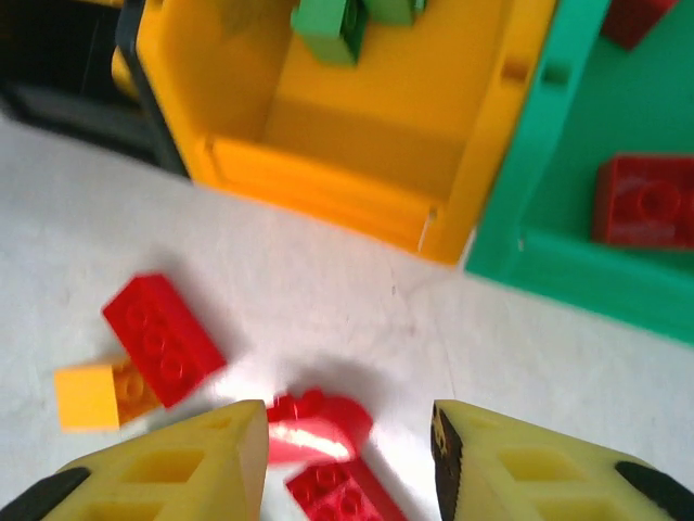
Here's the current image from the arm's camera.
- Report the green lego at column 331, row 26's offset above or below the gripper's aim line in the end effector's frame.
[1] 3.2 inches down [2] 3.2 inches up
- 2
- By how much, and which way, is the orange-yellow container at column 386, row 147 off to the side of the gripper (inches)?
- 0.7 inches right
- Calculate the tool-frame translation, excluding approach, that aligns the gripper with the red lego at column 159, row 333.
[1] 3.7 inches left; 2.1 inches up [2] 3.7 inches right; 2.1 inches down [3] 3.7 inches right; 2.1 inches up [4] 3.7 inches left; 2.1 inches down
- 4
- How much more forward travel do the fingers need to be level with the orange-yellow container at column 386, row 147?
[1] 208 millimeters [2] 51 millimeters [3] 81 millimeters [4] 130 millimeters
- 4
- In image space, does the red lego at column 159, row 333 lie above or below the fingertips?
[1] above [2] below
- 1
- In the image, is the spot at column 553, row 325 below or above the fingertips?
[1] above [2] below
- 1
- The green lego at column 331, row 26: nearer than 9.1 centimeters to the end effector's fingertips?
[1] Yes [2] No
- 2
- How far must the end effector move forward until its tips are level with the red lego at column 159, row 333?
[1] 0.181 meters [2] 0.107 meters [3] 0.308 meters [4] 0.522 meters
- 2
